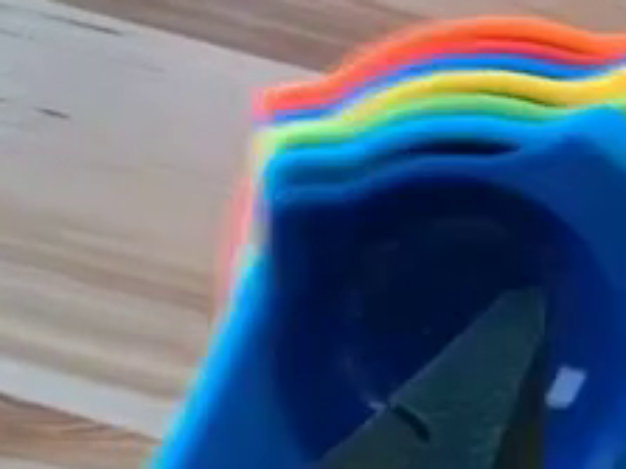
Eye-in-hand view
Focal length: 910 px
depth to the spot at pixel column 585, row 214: 0.120 meters.
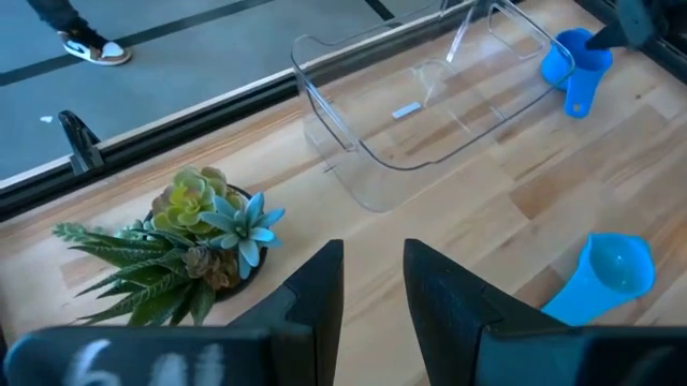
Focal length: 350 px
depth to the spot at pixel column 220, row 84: 1.544 meters.
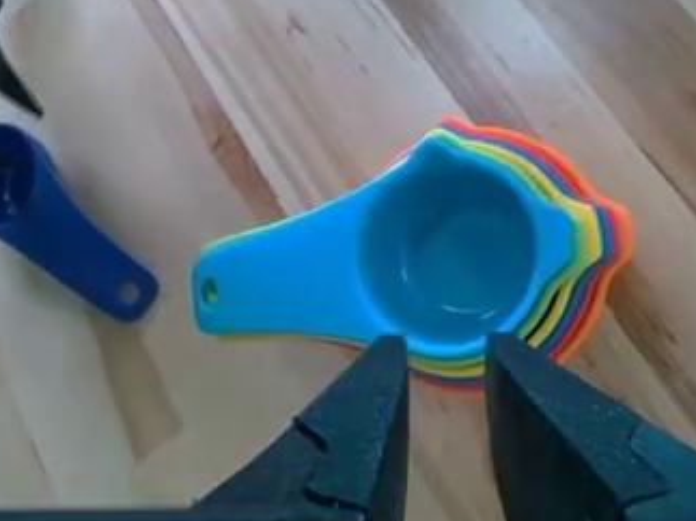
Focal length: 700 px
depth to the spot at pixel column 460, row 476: 0.270 meters.
